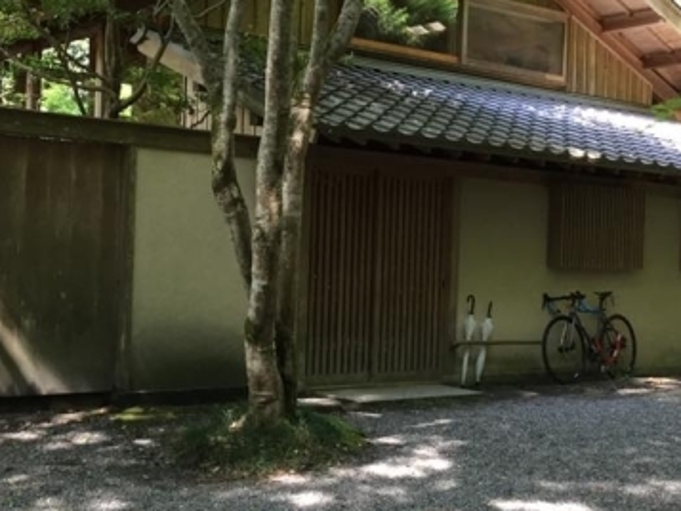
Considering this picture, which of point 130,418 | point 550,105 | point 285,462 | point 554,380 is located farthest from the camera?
point 550,105

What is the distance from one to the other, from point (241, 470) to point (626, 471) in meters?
2.12

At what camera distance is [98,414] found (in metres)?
6.53

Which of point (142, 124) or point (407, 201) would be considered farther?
point (407, 201)

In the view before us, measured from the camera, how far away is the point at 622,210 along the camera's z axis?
34.4 ft

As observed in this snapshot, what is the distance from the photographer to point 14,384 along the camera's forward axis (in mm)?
6320

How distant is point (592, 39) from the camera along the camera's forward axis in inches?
498

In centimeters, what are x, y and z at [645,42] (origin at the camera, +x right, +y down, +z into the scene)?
(399, -279, 1278)

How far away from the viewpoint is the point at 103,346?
264 inches

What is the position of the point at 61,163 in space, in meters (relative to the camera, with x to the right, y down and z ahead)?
(-1.92, -0.64, 6.50)

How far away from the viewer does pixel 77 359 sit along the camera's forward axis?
21.6 ft

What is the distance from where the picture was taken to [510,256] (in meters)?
9.67

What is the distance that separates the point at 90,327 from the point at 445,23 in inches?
248

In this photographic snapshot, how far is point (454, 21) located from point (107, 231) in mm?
6009

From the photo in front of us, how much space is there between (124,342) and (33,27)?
3149mm

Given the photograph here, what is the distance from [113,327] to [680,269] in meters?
7.13

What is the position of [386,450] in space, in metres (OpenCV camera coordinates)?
(0.27, 1.18, 5.81)

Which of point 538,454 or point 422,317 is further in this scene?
point 422,317

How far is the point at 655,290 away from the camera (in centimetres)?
1099

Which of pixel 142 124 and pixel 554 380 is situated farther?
pixel 554 380

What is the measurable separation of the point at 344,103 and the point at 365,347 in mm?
2187

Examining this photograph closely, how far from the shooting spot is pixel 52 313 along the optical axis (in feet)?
21.2

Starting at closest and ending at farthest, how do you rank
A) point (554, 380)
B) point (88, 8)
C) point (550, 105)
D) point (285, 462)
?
point (285, 462) → point (88, 8) → point (554, 380) → point (550, 105)
